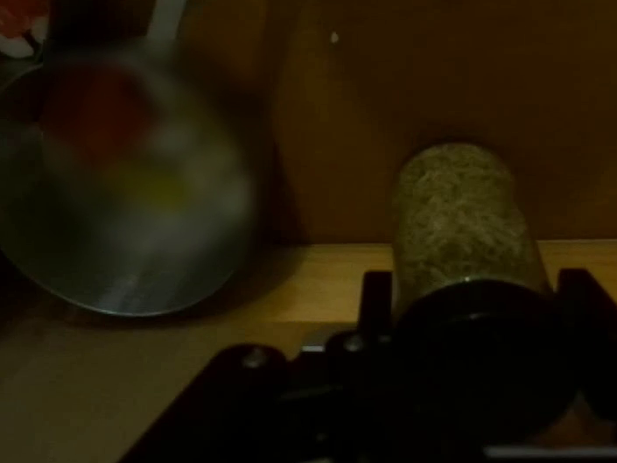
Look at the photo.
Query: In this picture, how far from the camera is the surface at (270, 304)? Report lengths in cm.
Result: 23.9
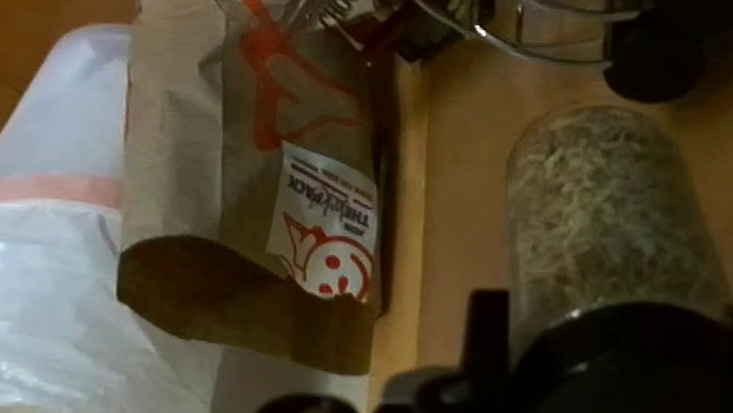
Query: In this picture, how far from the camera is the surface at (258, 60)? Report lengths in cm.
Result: 56.4
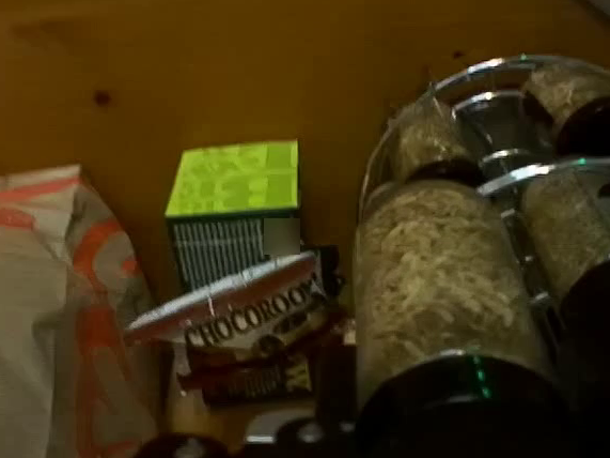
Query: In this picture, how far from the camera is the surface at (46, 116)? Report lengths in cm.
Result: 47.7
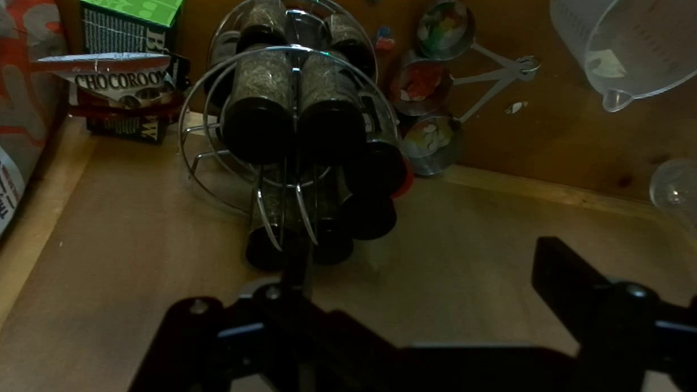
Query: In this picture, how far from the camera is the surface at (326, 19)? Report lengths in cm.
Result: 40.6
